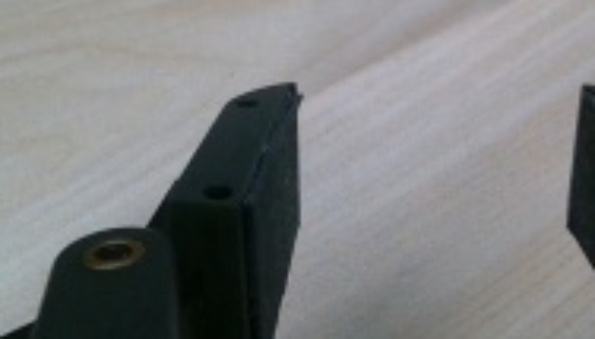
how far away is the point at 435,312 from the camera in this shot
135 mm.
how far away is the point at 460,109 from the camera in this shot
159 mm.
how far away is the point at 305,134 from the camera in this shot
155 mm.
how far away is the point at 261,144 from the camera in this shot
90 mm.
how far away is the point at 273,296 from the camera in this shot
91 mm.
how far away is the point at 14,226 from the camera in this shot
145 mm.
